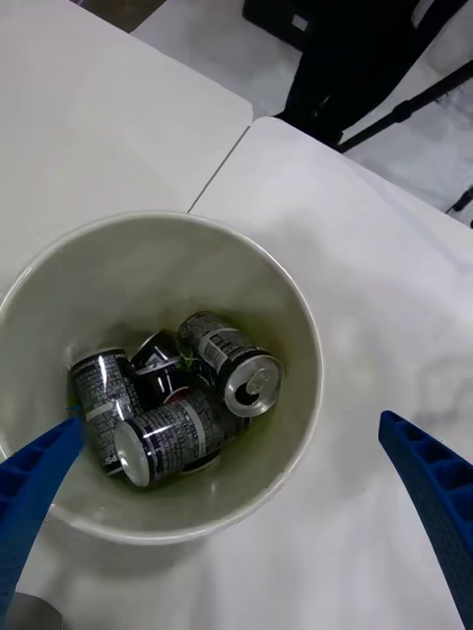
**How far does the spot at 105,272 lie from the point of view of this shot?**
Somewhere near 303 millimetres.

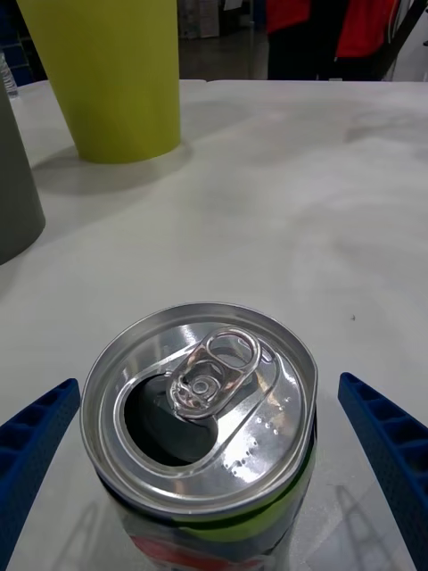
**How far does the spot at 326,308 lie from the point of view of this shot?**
Somewhere near 240 millimetres.

